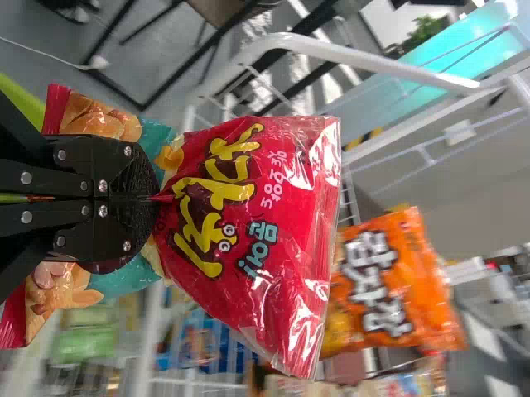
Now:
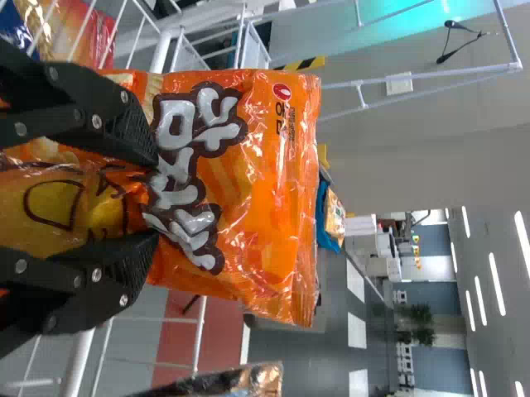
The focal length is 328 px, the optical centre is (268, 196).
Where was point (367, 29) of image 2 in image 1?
[412, 96]
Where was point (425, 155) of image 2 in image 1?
[509, 190]
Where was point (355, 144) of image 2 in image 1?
[434, 197]
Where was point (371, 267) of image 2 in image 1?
[498, 316]
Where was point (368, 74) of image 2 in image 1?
[426, 132]
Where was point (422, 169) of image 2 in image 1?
[512, 204]
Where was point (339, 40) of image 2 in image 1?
[390, 112]
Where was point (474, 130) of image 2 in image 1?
out of view
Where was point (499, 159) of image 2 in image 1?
out of view
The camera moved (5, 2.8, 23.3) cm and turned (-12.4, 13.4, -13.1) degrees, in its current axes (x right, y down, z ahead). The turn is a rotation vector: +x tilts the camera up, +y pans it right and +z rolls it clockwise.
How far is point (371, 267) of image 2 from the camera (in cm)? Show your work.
In image 1: (498, 316)
Lens distortion: small
With the camera's turn undone = (498, 316) rotated by (12.4, -13.4, 13.1) degrees = (370, 264)
Parallax in y = 264 − 267 = -3 px, too small to triangulate
Estimated depth ≈ 694.9 cm
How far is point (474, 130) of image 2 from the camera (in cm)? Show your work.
In image 1: out of view, so can't triangulate
Estimated depth ≈ 134.2 cm
